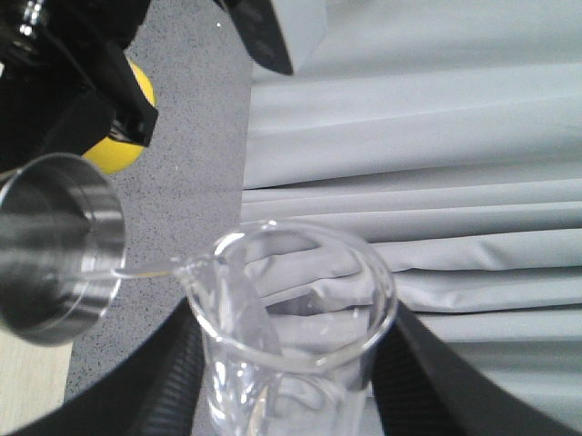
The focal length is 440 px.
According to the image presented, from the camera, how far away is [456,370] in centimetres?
7.9

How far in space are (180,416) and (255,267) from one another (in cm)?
4.3

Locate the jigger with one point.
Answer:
(55,246)

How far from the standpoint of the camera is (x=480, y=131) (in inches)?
24.53

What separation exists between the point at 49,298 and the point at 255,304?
2.08 inches

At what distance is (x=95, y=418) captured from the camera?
0.065m

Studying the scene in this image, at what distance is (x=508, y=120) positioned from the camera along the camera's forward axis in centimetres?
61.4

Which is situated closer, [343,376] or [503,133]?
[343,376]

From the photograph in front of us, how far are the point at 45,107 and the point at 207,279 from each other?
0.080m

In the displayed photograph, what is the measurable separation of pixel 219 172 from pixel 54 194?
50.4 centimetres

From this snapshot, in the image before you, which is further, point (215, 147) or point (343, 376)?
point (215, 147)

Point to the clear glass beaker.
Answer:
[291,310]

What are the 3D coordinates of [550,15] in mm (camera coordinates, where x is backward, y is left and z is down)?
(-667, -381, -286)

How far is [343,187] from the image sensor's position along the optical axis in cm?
68.3

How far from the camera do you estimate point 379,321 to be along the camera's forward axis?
0.343 ft

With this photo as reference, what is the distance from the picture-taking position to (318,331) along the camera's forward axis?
12.8cm

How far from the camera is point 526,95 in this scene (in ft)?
2.178

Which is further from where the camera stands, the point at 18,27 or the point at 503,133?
the point at 503,133

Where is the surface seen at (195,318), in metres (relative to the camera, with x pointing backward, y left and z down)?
(-0.100, 0.022, 0.025)
